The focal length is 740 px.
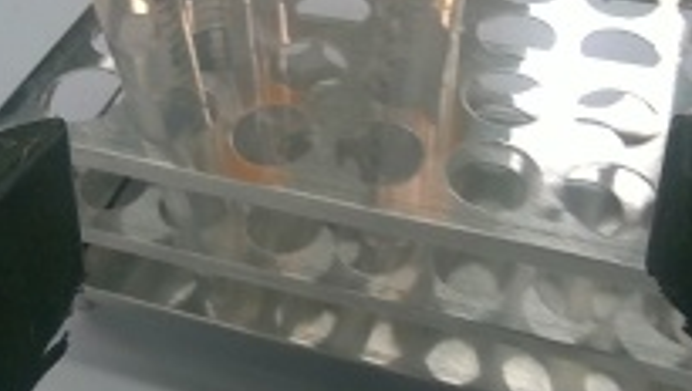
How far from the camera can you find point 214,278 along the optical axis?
18.8 cm

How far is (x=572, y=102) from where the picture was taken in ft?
0.536

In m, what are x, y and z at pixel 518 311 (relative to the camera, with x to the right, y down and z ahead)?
(0.036, 0.025, 0.159)

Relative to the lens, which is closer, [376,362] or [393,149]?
[393,149]

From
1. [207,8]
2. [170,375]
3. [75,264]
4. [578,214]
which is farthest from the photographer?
[170,375]

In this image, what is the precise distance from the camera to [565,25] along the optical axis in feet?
0.596

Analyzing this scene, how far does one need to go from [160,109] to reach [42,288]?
75 mm

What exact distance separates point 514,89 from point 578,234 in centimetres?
4.1

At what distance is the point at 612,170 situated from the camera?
0.150 meters

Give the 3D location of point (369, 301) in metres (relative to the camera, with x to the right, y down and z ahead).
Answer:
(0.005, 0.024, 0.166)

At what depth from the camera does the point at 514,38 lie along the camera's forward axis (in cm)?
17.8

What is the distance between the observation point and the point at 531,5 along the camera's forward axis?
188 millimetres

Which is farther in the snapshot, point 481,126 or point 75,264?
point 481,126

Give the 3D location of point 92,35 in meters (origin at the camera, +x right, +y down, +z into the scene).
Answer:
(-0.065, -0.041, 0.183)

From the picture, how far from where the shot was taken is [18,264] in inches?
3.15

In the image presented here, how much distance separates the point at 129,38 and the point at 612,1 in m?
0.123

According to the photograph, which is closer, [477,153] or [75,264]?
[75,264]

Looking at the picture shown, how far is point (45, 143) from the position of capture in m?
0.088

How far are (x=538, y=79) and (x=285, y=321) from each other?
8.5 cm

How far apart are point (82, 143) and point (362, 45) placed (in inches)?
2.70

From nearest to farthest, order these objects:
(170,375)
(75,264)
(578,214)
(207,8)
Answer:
1. (75,264)
2. (578,214)
3. (207,8)
4. (170,375)

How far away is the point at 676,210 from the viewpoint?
0.095 meters
